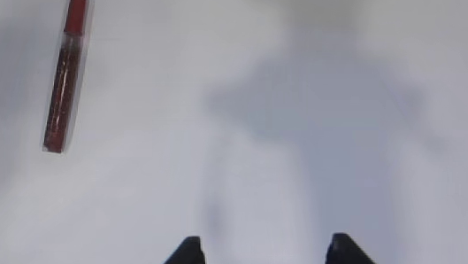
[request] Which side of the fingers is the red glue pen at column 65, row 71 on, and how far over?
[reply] Left by 15.5 cm.
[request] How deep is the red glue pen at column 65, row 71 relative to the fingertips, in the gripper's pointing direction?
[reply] ~25.4 cm.
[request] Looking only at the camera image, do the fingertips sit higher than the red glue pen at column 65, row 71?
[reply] No.
